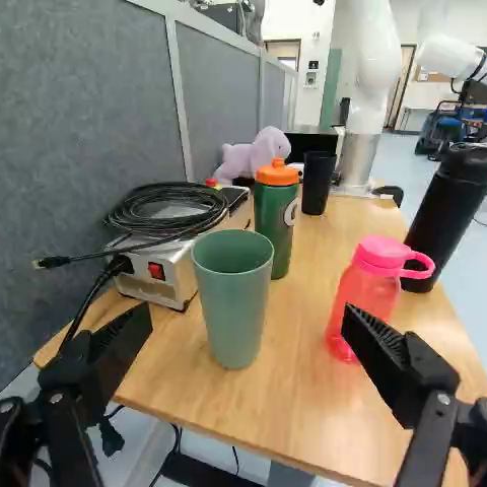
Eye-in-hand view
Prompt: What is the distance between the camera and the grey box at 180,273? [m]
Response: around 0.363 m

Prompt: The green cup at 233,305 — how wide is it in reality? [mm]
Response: around 70 mm

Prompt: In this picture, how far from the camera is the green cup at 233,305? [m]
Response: around 0.244 m

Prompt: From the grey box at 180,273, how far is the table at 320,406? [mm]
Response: around 251 mm

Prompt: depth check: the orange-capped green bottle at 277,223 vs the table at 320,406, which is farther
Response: the orange-capped green bottle

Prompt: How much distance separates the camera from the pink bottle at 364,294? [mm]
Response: around 267 mm

